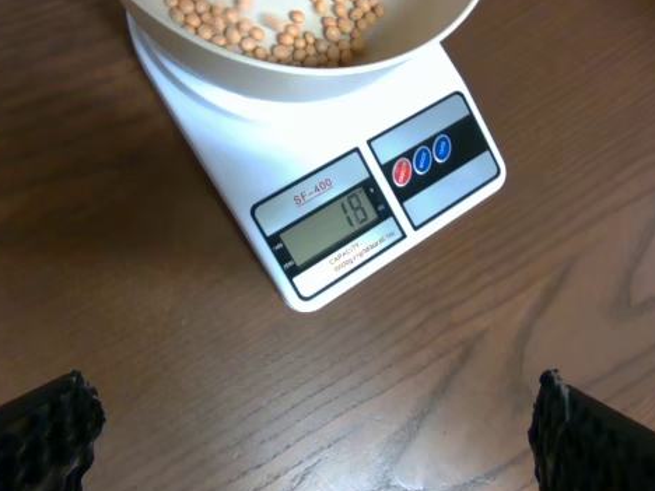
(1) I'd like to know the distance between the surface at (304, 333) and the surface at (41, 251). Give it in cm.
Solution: They're about 13.5 cm apart.
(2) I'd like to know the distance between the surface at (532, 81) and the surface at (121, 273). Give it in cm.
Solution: They're about 27.8 cm apart.
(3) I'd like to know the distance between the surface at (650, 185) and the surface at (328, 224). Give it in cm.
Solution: They're about 23.6 cm apart.
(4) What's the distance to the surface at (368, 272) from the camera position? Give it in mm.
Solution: I'd say 240 mm.
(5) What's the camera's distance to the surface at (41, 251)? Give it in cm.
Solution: 21.5 cm from the camera.
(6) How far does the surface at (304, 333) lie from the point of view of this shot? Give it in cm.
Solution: 24.0 cm or so.
